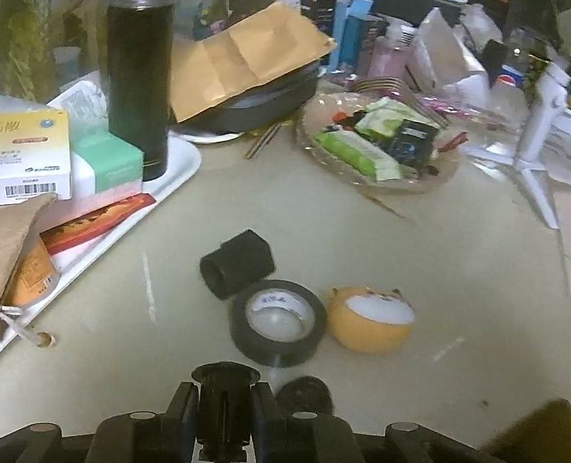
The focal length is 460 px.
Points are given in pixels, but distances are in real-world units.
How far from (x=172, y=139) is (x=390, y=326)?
33.9 cm

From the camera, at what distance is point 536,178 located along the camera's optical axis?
0.669m

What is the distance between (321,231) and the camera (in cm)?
45.5

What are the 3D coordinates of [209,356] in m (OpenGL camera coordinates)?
(-0.055, -0.090, -0.318)

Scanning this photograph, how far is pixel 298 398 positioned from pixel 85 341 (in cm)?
16.1

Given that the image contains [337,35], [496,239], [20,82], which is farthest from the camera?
[337,35]

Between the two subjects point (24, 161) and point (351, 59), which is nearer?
point (24, 161)

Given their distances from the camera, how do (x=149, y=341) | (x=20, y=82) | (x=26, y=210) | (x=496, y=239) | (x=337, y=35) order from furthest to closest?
(x=337, y=35)
(x=496, y=239)
(x=20, y=82)
(x=149, y=341)
(x=26, y=210)

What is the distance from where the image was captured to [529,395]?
1.102ft

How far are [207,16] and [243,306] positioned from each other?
21.05 inches

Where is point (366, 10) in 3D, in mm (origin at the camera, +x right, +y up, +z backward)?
(158, 410, -765)

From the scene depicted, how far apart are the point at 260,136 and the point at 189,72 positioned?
0.438 feet

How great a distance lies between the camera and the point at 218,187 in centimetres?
48.6

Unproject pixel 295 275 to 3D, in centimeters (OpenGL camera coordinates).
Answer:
(0.8, -3.8, -40.0)

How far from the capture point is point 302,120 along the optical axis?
1.895 ft

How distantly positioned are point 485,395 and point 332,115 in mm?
443

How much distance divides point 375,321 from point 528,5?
146.8 cm

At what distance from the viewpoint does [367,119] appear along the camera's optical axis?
2.021ft

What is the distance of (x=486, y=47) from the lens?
3.232 ft

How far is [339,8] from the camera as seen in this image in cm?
75.0

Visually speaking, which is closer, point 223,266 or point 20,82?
point 223,266

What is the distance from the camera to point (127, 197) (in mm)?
419

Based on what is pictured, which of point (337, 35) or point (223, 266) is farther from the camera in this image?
point (337, 35)
